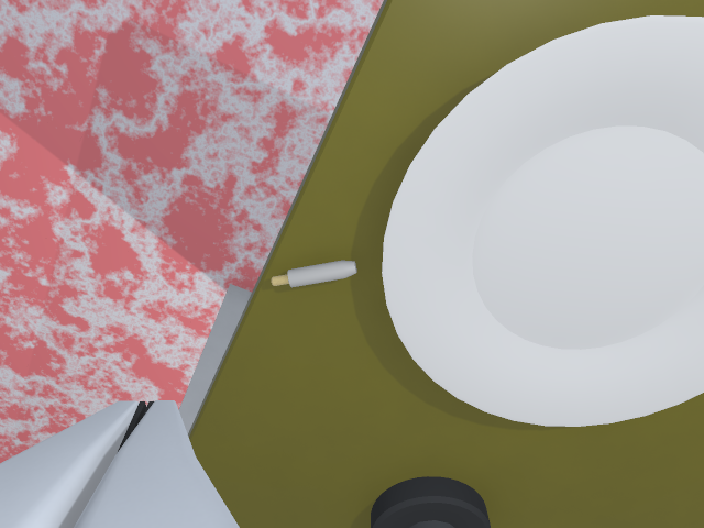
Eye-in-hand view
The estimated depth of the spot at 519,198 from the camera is 295 millimeters.
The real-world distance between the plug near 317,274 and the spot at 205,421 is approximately 150 millimeters.
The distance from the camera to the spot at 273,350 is 351 millimeters.
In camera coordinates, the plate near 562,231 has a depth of 304 millimeters.
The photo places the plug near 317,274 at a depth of 312 millimeters.
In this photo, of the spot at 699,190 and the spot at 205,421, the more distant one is the spot at 205,421.
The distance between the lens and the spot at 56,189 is 944 millimeters.
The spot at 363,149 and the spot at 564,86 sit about 101 millimeters from each other.
